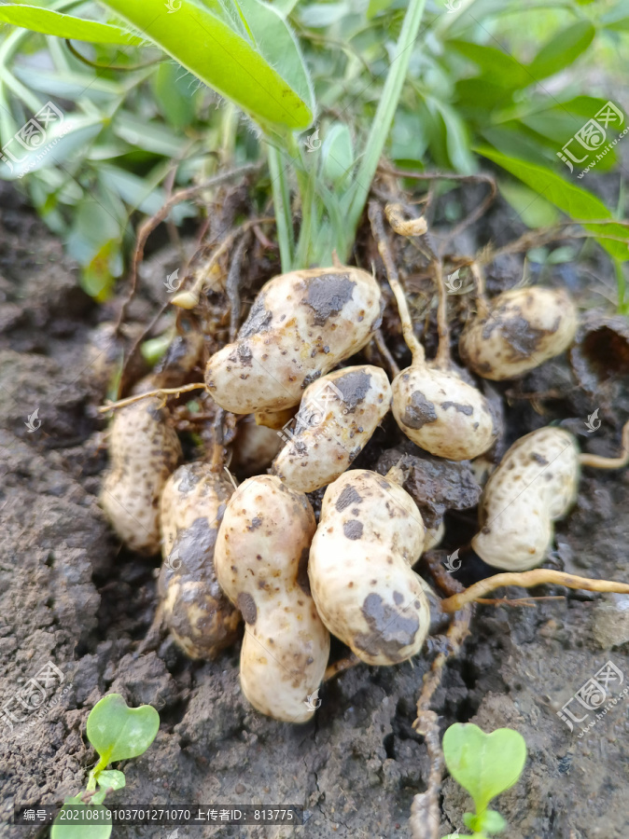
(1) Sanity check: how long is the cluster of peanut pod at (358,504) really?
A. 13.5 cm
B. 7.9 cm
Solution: B
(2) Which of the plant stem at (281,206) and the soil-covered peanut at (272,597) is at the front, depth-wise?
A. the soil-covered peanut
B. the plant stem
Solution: A
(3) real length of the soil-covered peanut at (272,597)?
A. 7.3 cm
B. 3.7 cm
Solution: B
